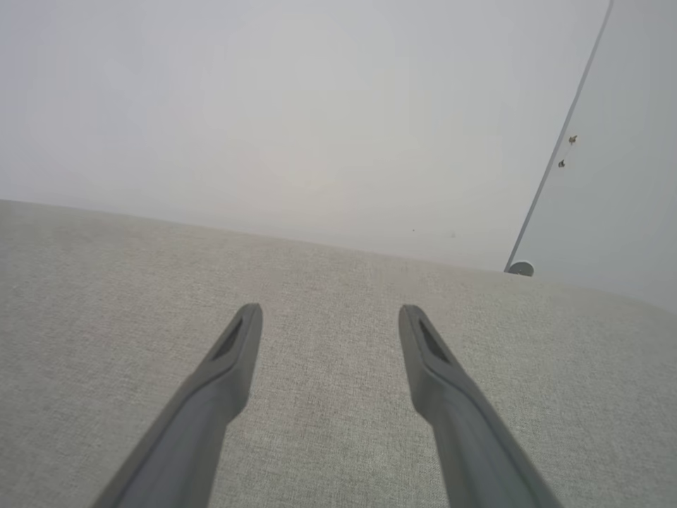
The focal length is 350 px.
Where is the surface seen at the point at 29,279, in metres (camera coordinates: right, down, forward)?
(-0.268, 0.021, 0.288)

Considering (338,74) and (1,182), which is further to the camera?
(1,182)

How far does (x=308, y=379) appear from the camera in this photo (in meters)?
0.22

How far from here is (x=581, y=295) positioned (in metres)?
0.37

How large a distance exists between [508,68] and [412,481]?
484 millimetres

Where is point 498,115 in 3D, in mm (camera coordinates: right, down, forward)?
(213, -185, 483)

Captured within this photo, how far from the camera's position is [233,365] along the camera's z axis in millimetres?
78

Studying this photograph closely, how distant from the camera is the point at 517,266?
2.121 feet

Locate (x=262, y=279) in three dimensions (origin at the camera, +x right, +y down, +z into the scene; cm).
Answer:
(-7.0, 2.3, 31.9)

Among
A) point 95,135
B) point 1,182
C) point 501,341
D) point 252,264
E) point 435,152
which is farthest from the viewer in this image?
point 1,182

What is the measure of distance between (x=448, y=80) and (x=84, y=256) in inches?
18.60

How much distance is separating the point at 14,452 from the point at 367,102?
1.653 feet

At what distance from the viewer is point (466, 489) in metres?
0.06

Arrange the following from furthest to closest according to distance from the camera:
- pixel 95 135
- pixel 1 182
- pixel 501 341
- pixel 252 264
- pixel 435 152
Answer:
1. pixel 1 182
2. pixel 95 135
3. pixel 435 152
4. pixel 252 264
5. pixel 501 341

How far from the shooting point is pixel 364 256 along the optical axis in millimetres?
391

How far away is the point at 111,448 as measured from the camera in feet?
0.56

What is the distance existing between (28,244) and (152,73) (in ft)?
1.03

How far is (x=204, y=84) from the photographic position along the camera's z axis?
1.693ft

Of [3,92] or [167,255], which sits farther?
[3,92]

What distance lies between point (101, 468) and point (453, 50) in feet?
1.76

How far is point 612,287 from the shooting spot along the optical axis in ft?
2.07

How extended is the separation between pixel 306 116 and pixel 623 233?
0.55 m

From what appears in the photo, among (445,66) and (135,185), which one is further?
(135,185)
